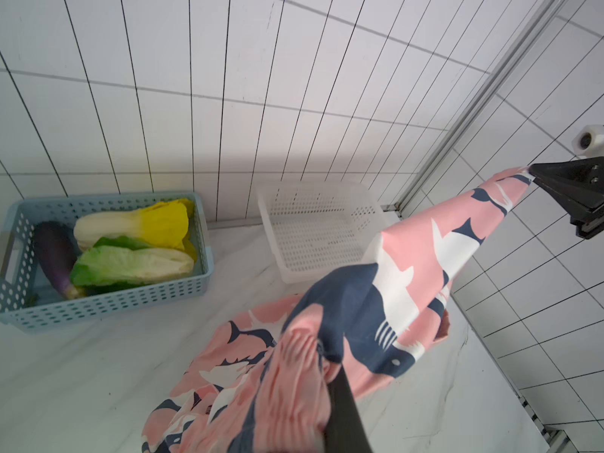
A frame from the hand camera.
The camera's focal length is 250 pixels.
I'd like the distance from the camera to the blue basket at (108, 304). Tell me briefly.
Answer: The blue basket at (108, 304) sits about 43 centimeters away.
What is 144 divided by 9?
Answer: 144 divided by 9 is 16.
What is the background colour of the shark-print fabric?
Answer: Pink
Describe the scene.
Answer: A pink fabric item with a shark print is stretched up from a white marbled surface, with a black gripper at the right holding one end. Behind it are an empty white basket and a light blue basket holding what look like vegetables. The walls are covered in white tiles.
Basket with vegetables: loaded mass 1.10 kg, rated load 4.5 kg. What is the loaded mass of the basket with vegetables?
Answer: 1.10 kg
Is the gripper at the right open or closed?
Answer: Closed on the fabric
